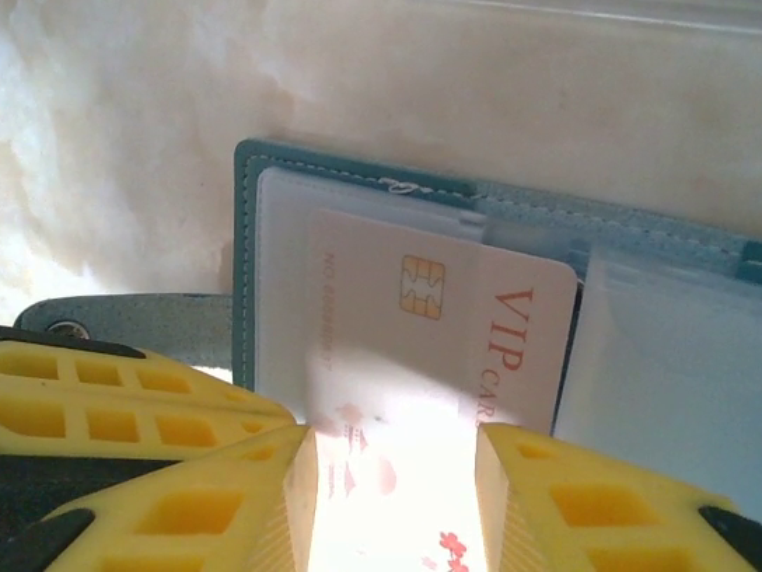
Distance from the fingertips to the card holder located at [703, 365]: 5.1 cm.
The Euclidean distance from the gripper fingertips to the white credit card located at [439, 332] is 2.2 cm.
